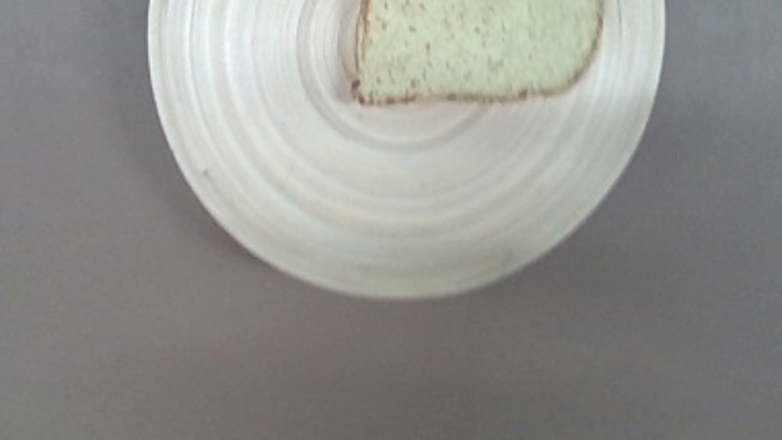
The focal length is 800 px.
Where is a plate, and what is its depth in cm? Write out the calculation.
Position in the image: (433, 200)
Edges: (149, 30), (661, 30)
Size in the image = 661 - 149 = 512 px
Physical size ≈ 29.8 cm
Depth = focal length · physical size / size in the image = 800 · 29.8 / 512 = 46.6 cm
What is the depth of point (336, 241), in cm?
49.8
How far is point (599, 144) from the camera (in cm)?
49.5
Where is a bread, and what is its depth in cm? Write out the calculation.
Position in the image: (484, 1)
Edges: (360, 1), (600, 12)
Size in the image = √((600 - 360)² + (12 - 1)²) = 240 px
Physical size ≈ 14.1 cm
Depth = focal length · physical size / size in the image = 800 · 14.1 / 240 = 47.0 cm
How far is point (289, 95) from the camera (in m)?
0.487
